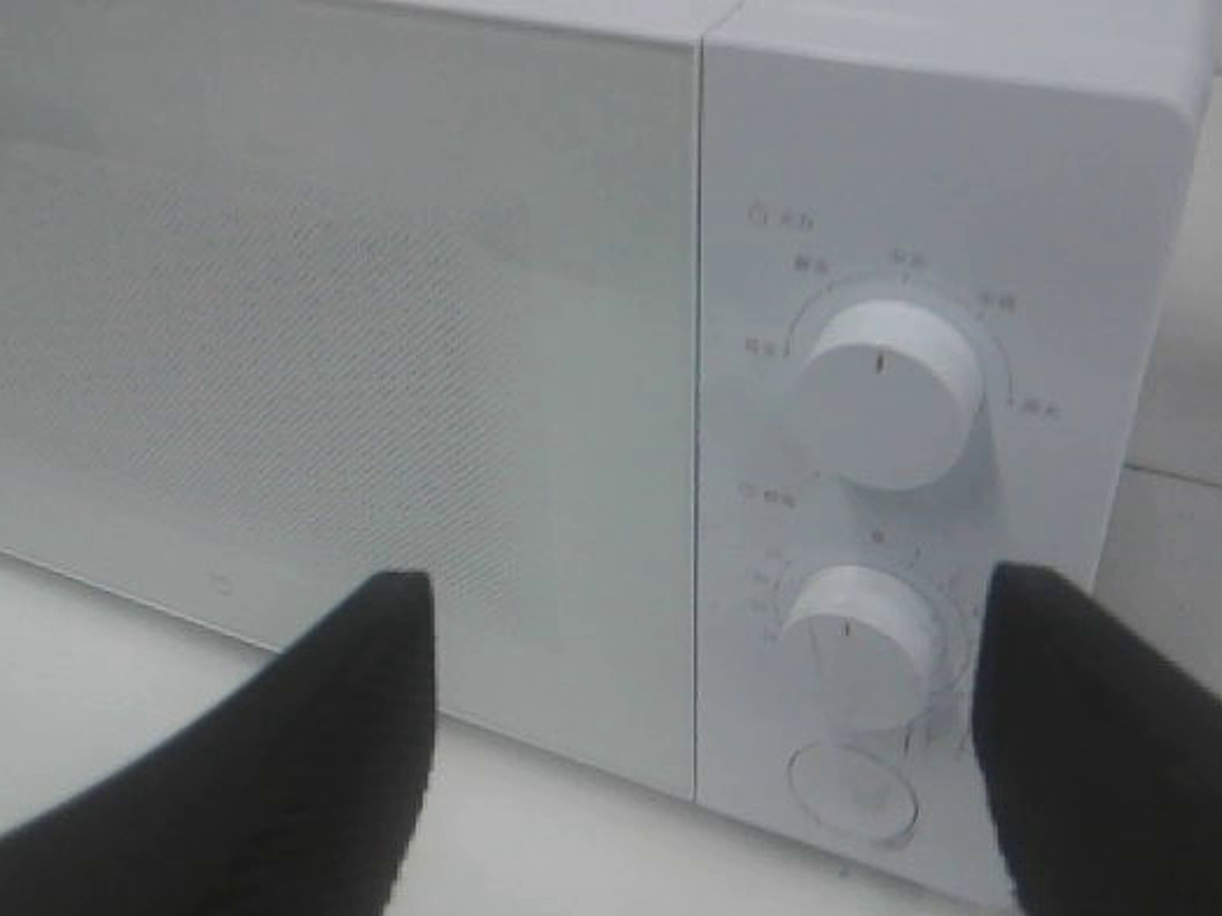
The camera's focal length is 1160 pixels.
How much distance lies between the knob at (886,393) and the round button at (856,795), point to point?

around 5.7 inches

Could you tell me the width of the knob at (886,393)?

around 1.4 inches

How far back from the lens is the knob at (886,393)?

around 9.2 inches

